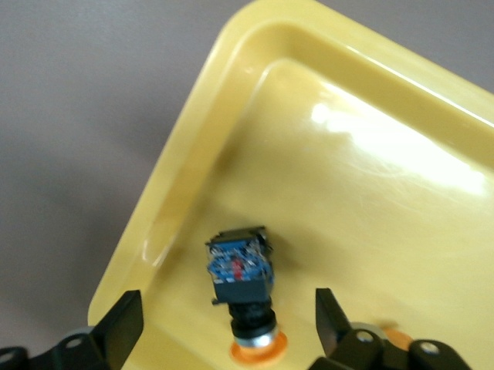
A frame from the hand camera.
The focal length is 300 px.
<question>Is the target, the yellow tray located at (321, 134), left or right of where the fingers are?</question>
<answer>Right.</answer>
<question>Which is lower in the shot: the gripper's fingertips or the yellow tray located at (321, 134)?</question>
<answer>The gripper's fingertips.</answer>
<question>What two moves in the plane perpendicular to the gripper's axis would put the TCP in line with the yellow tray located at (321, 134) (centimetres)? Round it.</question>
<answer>Right by 5 cm, then up by 9 cm.</answer>
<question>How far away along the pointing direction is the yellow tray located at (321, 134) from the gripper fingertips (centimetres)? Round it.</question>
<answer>2 cm.</answer>
